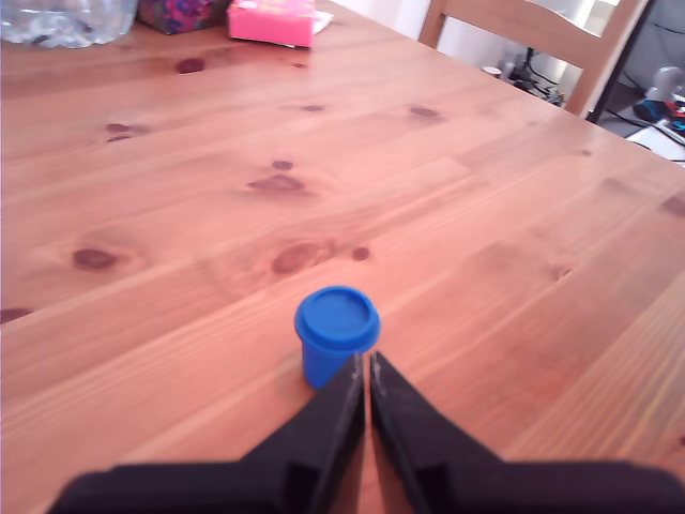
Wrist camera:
Give me the direct distance from the wooden chair at (535, 29) to the dark blue coffee capsule at (336, 333). Answer in m. Round it. Somewhere around 0.73m.
What depth does the camera see the wooden chair at (535, 29) at (m)? Round it. 0.74m from the camera.
Need the closer of the dark blue coffee capsule at (336, 333) and the surface at (61, 183) to the camera. I'd say the dark blue coffee capsule at (336, 333).
the surface at (106, 390) further from lens than the surface at (489, 365)
Reply YES or NO. NO
Going by depth from the camera, is the surface at (69, 412) the nearer one relative to the surface at (49, 182)? Reply YES or NO. YES
Guess how far the surface at (507, 233) is from the lens. Answer in m. Round it. 0.34m.
How far would I have to move to get from the surface at (507, 233) to the surface at (49, 182) in a straight line (m)? Round it. It's about 0.31m.
How far is the surface at (69, 412) located from the surface at (61, 183) (m)? Round it. 0.17m or so.
